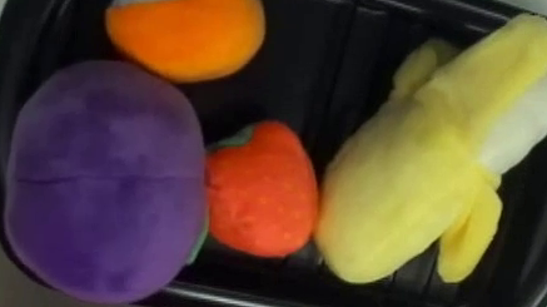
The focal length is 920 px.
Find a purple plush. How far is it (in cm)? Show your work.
Location: (108, 145)
Endpoints: (105, 62), (105, 302)
Apparent size = 302 − 62 = 240 px
Real size ≈ 8.3 cm
Depth = focal length × real size / apparent size = 920 × 8.3 / 240 = 31.8 cm
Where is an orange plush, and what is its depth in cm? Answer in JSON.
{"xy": [185, 18], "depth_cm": 32.3}
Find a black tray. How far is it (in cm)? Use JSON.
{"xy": [352, 11], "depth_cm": 38.4}
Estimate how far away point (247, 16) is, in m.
0.333
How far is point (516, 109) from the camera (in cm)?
34.8
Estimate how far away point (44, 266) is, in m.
0.311
